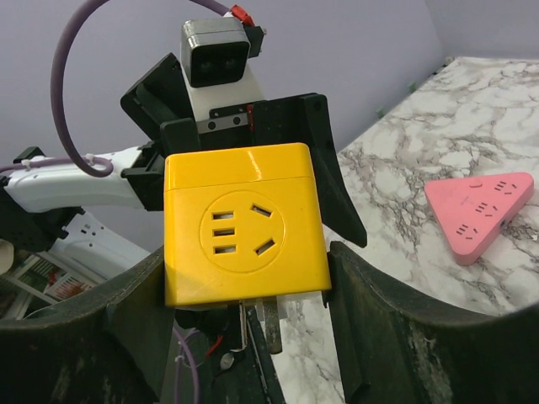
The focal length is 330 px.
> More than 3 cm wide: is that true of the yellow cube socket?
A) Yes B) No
A
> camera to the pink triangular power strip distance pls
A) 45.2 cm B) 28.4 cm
A
